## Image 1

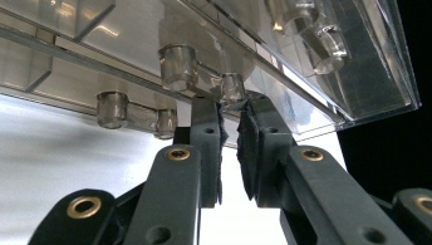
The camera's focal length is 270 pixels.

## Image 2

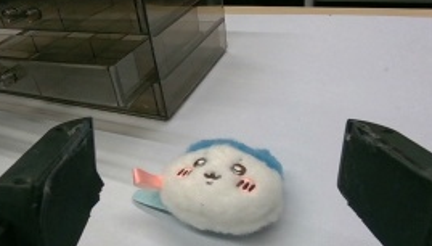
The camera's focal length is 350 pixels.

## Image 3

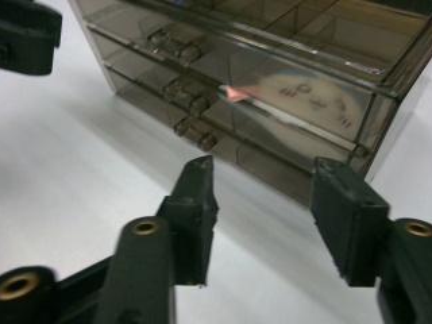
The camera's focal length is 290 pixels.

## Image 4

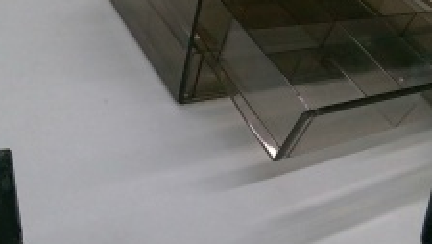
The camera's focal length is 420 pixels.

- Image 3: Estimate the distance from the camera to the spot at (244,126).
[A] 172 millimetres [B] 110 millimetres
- A
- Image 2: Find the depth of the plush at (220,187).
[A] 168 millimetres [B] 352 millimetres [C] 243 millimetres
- A
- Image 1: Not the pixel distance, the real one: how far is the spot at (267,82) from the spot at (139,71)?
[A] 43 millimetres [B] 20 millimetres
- A
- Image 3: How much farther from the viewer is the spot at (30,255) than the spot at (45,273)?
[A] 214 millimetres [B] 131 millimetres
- B
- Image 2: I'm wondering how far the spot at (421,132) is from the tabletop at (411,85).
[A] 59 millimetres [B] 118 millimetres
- A
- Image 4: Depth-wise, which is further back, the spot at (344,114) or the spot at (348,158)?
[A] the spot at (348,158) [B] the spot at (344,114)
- A
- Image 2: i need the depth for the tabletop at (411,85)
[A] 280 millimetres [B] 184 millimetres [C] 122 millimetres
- A
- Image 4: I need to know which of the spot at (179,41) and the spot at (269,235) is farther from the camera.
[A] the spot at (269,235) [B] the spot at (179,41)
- B
